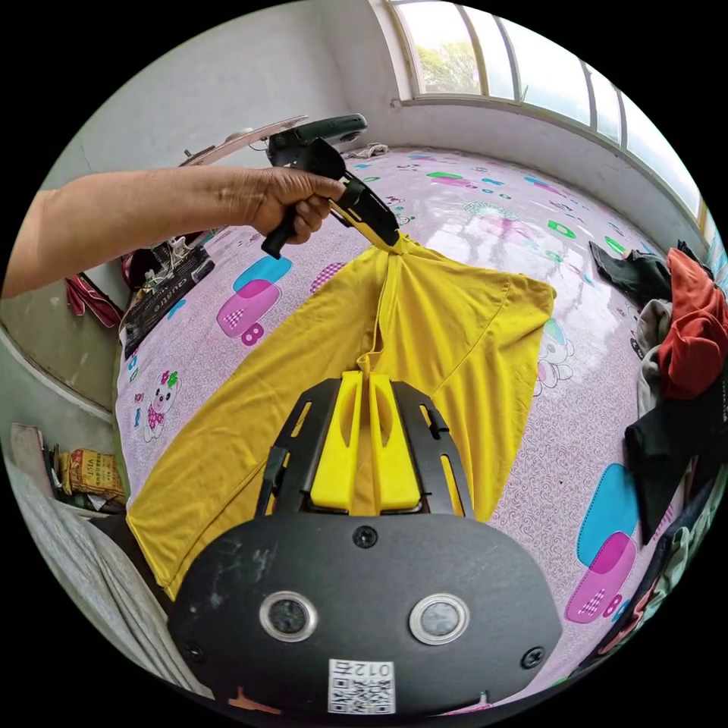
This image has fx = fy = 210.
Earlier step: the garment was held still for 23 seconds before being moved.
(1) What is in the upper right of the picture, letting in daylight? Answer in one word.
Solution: Window
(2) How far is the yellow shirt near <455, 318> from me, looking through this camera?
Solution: Approximately 35.6 cm.
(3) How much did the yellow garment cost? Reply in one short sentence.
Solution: I can't tell its price from the photo.
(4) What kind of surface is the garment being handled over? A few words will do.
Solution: A shiny pink patterned covering
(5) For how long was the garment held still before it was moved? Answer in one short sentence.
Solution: It was held still for 23 seconds.
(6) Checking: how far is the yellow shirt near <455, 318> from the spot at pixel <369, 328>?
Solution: Approximately 15.6 cm.
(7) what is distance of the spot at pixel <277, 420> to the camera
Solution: Approximately 33.1 cm.
